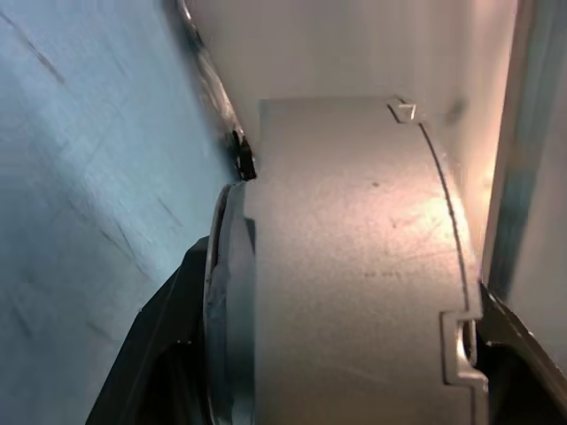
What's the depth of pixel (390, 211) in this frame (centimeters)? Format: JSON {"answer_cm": 6.3}
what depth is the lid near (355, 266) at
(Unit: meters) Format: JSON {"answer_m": 0.060}
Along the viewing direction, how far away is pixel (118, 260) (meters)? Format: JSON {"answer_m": 0.139}
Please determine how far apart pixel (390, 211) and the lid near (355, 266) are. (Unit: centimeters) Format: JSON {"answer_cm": 1.2}
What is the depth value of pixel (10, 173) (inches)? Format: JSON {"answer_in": 3.9}
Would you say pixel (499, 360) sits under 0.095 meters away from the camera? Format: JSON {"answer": true}
